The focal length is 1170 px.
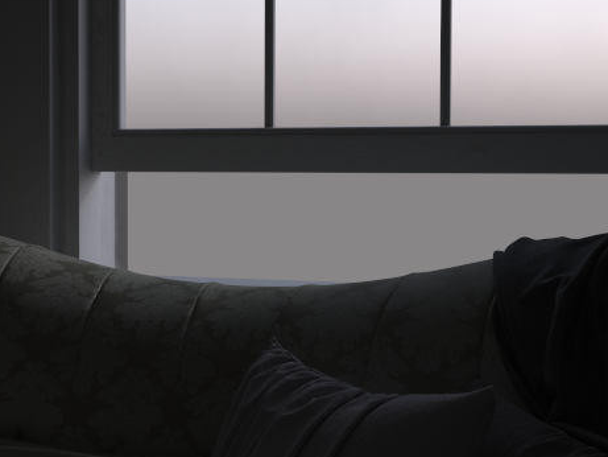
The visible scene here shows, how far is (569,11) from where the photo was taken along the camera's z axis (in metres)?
2.49

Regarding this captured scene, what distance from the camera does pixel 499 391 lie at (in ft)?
6.12

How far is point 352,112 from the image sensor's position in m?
2.68

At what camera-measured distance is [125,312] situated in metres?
2.25

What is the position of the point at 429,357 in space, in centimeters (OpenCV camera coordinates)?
(21, 21, 195)

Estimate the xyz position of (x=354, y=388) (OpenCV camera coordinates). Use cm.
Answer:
(8, 24, 177)

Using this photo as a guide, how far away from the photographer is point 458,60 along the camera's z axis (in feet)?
8.48

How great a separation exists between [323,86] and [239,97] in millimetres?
215

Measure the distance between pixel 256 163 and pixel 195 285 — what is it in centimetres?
52

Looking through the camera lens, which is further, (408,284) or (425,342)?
(408,284)

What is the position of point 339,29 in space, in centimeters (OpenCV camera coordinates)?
(8, -46, 269)

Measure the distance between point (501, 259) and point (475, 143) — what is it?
57 cm

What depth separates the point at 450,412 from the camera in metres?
1.59

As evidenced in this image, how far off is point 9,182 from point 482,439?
1.66m

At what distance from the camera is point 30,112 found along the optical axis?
2877 millimetres

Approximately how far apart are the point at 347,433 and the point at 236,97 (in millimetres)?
1305

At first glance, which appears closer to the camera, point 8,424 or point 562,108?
point 8,424

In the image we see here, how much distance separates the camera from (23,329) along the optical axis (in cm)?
227

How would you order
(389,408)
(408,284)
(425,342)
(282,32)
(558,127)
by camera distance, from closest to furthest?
(389,408) → (425,342) → (408,284) → (558,127) → (282,32)

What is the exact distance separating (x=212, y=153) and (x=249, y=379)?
961 mm

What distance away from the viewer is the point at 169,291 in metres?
2.30

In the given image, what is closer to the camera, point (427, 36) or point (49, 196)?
point (427, 36)

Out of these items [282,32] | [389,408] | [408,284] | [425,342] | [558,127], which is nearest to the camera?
[389,408]
